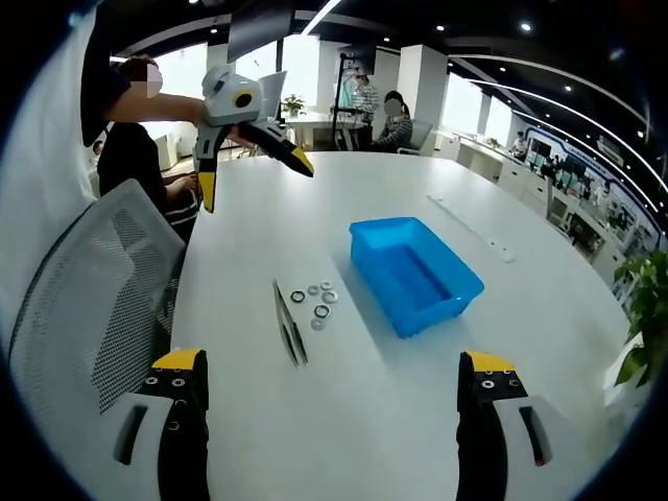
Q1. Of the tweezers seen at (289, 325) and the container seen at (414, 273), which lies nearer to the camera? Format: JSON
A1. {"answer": "tweezers"}

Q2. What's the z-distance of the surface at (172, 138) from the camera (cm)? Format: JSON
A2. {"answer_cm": 285.9}

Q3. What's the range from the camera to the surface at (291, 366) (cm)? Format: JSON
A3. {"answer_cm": 19.3}

